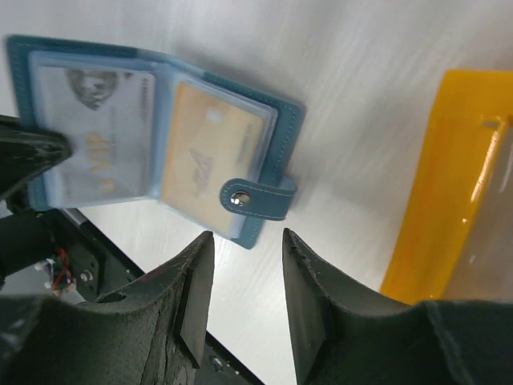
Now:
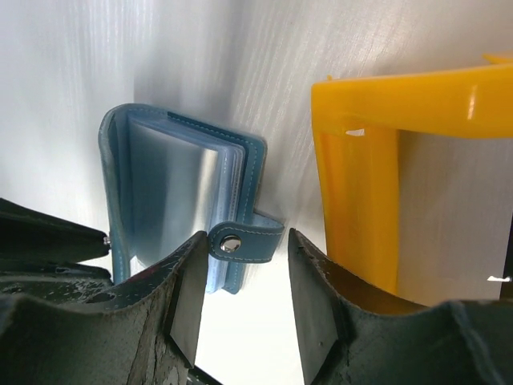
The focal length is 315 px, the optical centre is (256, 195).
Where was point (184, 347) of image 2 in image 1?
on the gripper
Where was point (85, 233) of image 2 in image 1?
moved
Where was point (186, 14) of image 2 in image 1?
[300, 26]
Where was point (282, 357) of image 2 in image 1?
hidden
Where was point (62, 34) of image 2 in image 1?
[167, 27]
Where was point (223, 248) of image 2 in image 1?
moved
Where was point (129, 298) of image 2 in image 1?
on the gripper
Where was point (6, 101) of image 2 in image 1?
hidden
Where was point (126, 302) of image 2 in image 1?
on the gripper
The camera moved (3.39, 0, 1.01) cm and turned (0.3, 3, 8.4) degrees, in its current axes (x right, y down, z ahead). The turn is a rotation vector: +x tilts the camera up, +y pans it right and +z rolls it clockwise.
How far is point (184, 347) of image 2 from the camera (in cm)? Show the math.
Same point in image 1: it moves with the camera, so can't triangulate
Depth ≈ 9.3 cm
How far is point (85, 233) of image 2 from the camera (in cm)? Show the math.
Same point in image 1: it moved, so can't triangulate
Depth ≈ 15.2 cm
